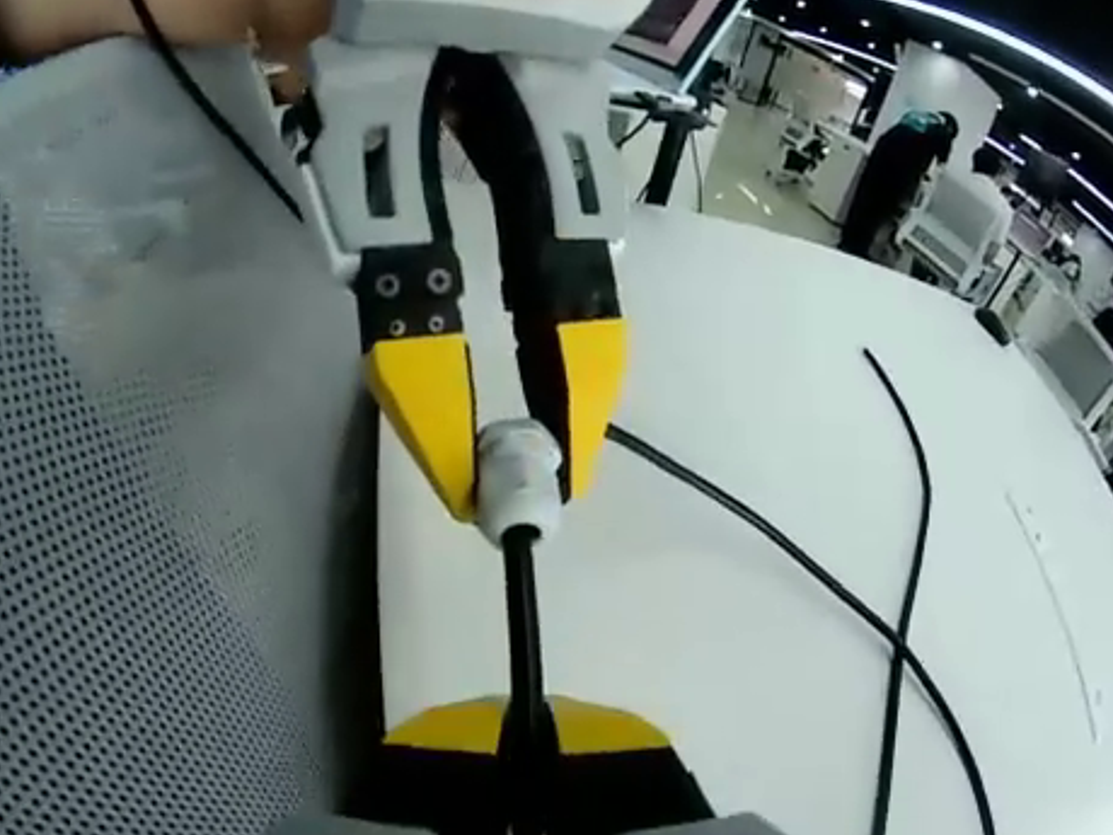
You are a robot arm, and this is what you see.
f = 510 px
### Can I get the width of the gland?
about 1.9 centimeters

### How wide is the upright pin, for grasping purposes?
not in frame

